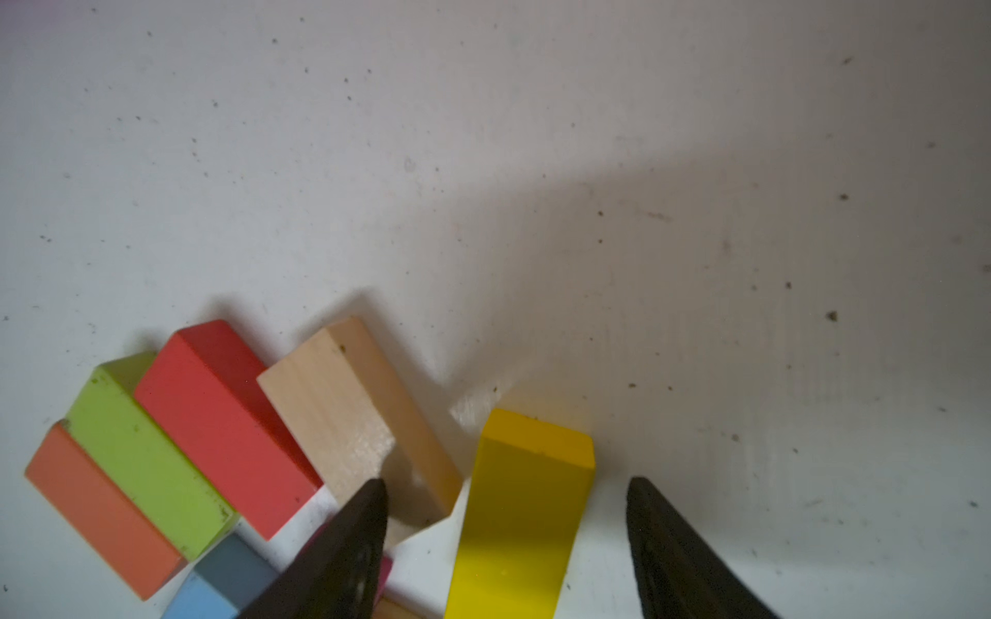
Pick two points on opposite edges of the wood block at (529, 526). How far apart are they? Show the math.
Physical size ≈ 2.9 cm
Endpoints: (466, 512), (574, 536)
Size in pixels = sqrt((574 - 466)^2 + (536 - 512)^2) = 111 px
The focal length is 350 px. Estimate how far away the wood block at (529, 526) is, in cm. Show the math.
Distance = focal length * physical size / size in pixels = 350 * 2.9 / 111 = 9.1 cm
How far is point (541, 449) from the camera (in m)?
0.088
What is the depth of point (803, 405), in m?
0.092
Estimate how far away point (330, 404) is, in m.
0.098
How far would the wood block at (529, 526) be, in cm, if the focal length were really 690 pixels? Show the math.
Distance = focal length * physical size / size in pixels = 690 * 2.9 / 111 = 18.0 cm
